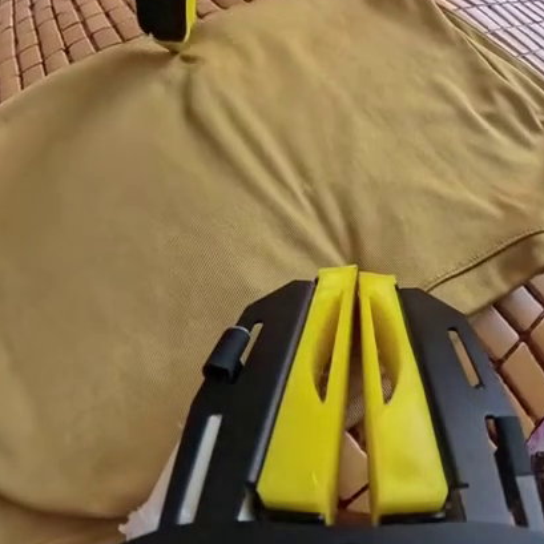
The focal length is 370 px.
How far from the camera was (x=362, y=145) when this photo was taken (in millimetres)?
272

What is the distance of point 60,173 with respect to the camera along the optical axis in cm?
28.3

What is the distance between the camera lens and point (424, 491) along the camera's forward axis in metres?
0.058

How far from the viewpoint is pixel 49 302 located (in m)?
0.241

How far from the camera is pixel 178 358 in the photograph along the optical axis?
221 millimetres

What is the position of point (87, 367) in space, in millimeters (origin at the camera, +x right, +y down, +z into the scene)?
(-118, 58, 223)

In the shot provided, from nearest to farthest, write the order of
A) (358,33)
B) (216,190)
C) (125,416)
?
(125,416), (216,190), (358,33)

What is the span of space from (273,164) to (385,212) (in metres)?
0.089

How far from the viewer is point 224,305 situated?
0.231m

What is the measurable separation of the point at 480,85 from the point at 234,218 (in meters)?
0.267

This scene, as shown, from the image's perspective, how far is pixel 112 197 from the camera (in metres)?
0.269

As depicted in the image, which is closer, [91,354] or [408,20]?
[91,354]

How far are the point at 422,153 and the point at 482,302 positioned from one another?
127mm

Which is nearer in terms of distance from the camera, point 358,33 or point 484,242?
point 484,242

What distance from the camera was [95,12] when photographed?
402 mm

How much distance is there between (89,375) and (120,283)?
6.1cm

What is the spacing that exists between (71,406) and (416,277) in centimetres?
23.4

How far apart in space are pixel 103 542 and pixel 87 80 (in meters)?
0.382

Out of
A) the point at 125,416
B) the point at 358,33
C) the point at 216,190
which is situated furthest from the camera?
the point at 358,33

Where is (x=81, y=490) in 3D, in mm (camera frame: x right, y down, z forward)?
(-119, 124, 189)

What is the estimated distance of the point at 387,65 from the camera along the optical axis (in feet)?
1.020

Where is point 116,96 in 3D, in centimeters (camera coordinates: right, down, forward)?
(-15.1, -15.8, 31.8)

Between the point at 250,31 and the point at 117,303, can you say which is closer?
the point at 117,303
